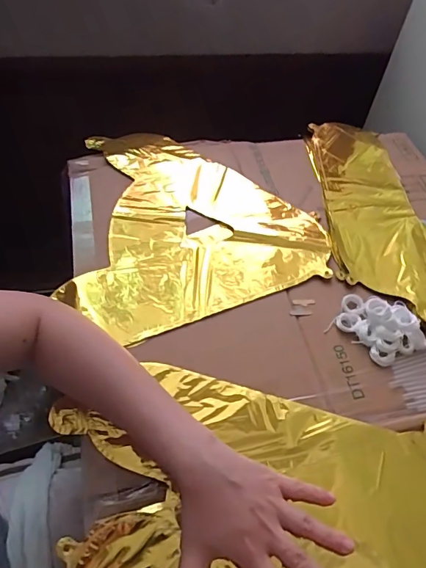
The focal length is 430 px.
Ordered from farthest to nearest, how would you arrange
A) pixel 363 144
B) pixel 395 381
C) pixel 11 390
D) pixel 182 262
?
1. pixel 11 390
2. pixel 363 144
3. pixel 182 262
4. pixel 395 381

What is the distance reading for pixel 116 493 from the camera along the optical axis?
1.289ft

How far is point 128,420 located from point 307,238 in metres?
0.333

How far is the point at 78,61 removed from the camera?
35.53 inches

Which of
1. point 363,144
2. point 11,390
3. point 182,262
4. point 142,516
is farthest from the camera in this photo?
point 11,390

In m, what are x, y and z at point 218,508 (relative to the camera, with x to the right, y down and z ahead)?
(0.004, 0.179, 0.342)

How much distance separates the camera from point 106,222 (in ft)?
1.887

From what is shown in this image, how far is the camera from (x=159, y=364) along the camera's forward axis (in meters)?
0.460

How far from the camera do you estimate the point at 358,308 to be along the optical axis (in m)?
0.510

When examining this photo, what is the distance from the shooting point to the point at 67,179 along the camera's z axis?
0.654 metres

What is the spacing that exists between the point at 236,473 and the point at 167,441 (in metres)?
0.069

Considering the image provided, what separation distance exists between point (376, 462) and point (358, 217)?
1.131 ft

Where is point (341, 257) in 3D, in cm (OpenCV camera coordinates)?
(16.9, -3.5, 56.4)

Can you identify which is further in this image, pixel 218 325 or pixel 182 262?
pixel 182 262

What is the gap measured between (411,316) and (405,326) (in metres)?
0.015

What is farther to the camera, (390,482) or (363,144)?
(363,144)

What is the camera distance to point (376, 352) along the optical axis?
18.96 inches

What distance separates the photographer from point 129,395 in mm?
368

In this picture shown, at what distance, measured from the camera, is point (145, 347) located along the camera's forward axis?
0.472 meters

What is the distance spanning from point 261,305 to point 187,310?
88 millimetres

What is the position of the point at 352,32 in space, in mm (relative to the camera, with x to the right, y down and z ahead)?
(378, -683, 1170)

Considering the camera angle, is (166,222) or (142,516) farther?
(166,222)

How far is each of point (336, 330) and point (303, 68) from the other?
0.513m
